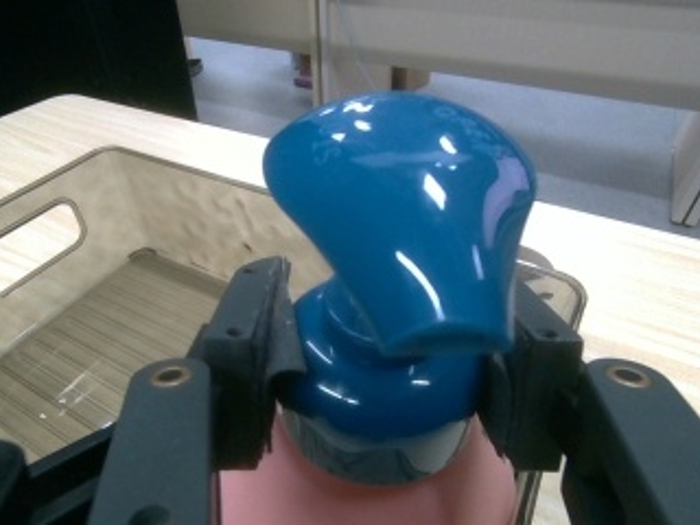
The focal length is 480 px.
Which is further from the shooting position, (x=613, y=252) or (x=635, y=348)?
(x=613, y=252)

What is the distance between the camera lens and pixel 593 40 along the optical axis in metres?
1.264

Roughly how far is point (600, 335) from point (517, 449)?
0.695 ft

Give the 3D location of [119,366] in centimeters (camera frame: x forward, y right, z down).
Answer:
(24.0, -12.0, 5.4)

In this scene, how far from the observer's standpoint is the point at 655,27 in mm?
1191

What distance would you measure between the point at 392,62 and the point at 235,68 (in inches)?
53.66

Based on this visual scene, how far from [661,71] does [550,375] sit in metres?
1.476

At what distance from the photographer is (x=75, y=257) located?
0.268 m

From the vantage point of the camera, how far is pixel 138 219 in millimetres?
293

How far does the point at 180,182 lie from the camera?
0.846 feet

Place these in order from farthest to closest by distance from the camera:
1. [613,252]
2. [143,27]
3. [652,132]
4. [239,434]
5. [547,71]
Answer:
1. [652,132]
2. [547,71]
3. [143,27]
4. [613,252]
5. [239,434]

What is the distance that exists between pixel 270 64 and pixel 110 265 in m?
2.593

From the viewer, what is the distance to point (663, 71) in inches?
48.67

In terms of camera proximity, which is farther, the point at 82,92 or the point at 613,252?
the point at 82,92

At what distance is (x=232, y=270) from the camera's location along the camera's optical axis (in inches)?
11.27

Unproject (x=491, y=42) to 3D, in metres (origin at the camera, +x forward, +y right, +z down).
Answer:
(1.380, 0.402, -0.630)

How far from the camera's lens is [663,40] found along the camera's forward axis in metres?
1.199
